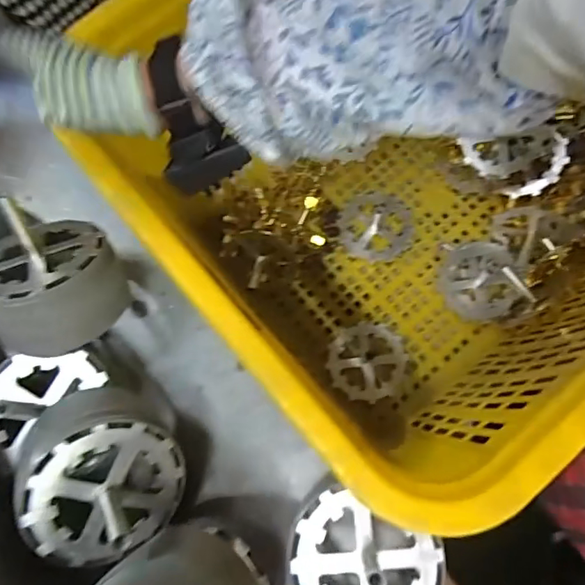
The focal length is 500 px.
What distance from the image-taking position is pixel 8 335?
466mm

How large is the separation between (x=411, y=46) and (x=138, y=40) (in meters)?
0.373

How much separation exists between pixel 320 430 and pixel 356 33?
0.907 feet

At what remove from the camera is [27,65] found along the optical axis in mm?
343

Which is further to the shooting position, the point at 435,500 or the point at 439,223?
the point at 439,223

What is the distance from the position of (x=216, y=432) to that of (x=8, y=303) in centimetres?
23.5

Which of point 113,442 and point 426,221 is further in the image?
point 426,221

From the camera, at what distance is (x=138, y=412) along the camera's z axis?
0.440m

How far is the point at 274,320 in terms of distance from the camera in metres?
0.793

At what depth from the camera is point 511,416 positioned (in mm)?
459

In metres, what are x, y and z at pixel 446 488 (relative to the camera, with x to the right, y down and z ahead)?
(0.118, 0.151, 0.386)

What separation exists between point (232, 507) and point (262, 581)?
10.1 centimetres

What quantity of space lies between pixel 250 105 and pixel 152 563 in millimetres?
328

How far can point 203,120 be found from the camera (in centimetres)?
36.3

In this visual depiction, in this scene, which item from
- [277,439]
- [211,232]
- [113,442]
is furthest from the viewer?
[211,232]

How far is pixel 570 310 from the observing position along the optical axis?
2.145ft

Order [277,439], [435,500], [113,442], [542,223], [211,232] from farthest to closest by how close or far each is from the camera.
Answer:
[211,232] → [542,223] → [277,439] → [113,442] → [435,500]

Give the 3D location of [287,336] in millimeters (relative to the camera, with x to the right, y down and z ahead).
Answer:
(-8, 68, 787)

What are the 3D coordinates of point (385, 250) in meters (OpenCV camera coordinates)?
(0.153, -0.069, 0.825)

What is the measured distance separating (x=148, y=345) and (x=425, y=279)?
18.68 inches

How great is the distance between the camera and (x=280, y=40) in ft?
0.976

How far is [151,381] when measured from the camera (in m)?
0.557

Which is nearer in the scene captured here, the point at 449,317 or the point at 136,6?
the point at 136,6
